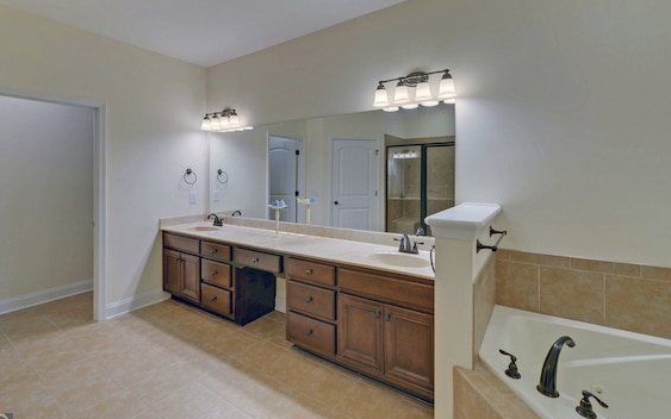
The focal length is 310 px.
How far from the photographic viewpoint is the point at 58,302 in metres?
3.28

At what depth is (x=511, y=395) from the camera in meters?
1.33

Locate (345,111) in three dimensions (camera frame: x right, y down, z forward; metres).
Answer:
(0.07, -0.86, 2.62)

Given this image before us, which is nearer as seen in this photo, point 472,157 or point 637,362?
point 637,362

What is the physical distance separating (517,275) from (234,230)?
8.53 ft

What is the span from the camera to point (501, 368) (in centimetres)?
145

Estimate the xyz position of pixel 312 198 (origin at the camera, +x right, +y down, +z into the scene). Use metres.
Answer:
(-0.22, -0.11, 2.88)

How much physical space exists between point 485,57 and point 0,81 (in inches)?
142

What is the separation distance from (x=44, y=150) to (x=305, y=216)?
9.97 ft

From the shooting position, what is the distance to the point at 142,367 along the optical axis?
220cm

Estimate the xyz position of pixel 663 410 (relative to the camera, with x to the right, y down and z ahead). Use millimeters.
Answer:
(1469, 900, 1476)

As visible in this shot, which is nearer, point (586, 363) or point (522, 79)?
point (586, 363)

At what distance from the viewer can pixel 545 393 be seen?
1272 millimetres

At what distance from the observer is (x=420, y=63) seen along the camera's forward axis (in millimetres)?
2253

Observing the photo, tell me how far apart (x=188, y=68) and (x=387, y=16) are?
241 cm

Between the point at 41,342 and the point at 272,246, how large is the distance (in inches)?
82.1

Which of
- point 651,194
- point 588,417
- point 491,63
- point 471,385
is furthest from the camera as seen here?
point 491,63

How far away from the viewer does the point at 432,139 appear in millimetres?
2315

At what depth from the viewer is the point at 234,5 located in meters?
2.28

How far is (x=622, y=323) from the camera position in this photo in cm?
176

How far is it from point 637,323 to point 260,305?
107 inches

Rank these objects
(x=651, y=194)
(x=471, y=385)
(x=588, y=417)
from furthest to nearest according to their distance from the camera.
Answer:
(x=651, y=194) > (x=471, y=385) > (x=588, y=417)

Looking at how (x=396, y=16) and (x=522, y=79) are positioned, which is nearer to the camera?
(x=522, y=79)
